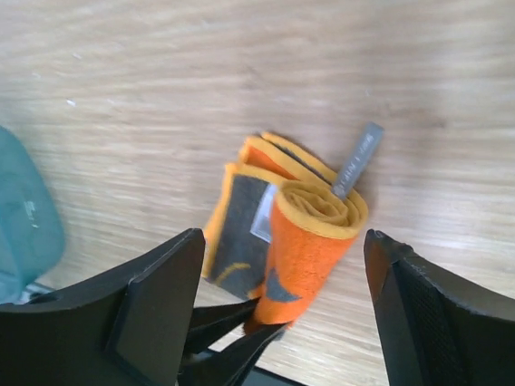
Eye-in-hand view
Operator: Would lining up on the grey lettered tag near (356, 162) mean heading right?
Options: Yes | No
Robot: Yes
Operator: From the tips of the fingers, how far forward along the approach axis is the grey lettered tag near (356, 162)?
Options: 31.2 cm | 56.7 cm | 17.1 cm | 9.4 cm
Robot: 9.4 cm
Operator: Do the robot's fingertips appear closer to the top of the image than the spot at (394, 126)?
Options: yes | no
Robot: no
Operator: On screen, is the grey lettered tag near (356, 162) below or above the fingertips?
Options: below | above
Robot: above
